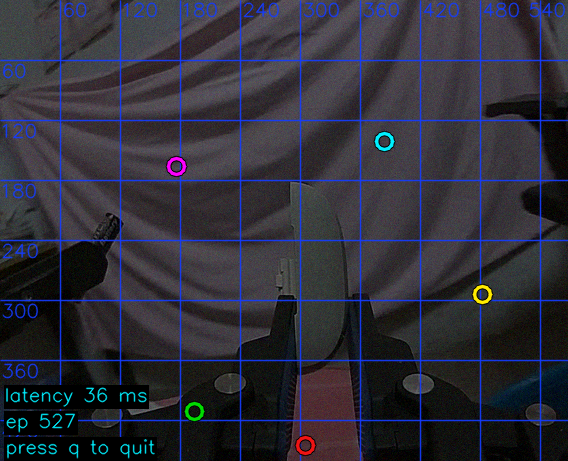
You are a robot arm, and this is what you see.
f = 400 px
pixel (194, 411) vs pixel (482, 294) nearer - Pixel (194, 411).
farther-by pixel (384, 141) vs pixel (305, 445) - 0.718 m.
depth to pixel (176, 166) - 1.149 m.
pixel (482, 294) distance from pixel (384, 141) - 0.542 m.
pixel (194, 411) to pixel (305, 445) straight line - 0.284 m.
